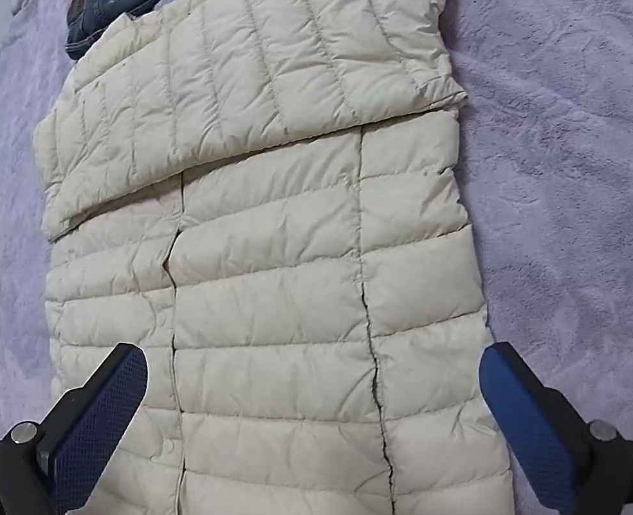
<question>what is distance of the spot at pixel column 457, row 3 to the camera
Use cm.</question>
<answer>Around 21.1 centimeters.</answer>
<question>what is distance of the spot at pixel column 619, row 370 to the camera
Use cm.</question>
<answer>Around 14.5 centimeters.</answer>
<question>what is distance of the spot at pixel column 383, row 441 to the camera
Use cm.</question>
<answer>Around 17.5 centimeters.</answer>
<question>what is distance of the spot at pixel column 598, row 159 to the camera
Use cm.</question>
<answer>Around 16.4 centimeters.</answer>
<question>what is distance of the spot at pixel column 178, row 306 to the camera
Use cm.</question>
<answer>Around 24.1 centimeters.</answer>
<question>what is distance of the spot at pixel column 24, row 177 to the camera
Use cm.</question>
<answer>Around 45.5 centimeters.</answer>
